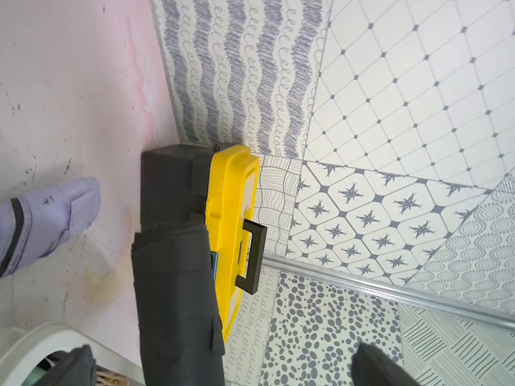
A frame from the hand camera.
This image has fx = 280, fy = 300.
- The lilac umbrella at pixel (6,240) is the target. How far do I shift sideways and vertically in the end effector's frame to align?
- left: 7.1 inches, then down: 1.6 inches
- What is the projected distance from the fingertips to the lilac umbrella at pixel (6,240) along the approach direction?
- 5.2 inches
